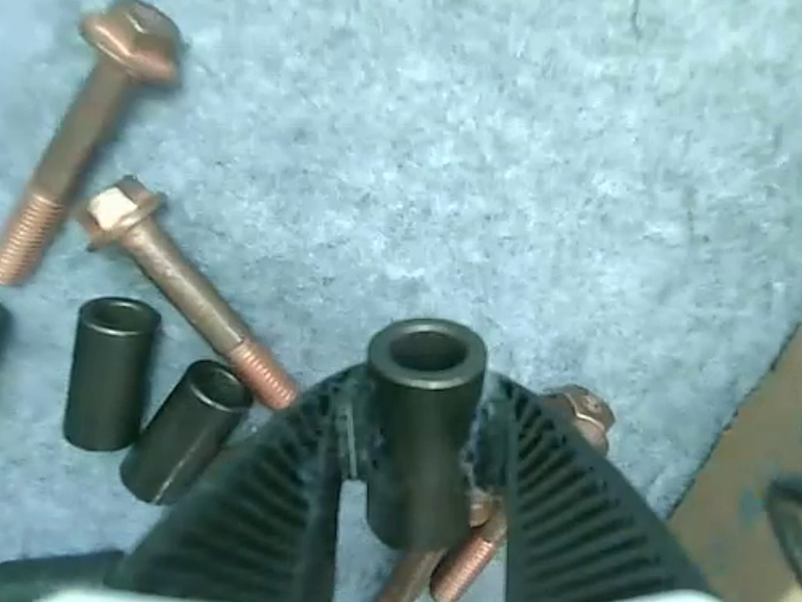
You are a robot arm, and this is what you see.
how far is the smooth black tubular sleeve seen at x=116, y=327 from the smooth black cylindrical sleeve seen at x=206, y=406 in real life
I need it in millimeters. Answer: 28 millimeters
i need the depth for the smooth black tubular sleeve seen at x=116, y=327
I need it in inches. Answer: 7 inches
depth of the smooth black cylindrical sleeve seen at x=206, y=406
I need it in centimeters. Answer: 17 centimeters
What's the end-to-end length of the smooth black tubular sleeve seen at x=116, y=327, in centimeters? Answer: 4 centimeters
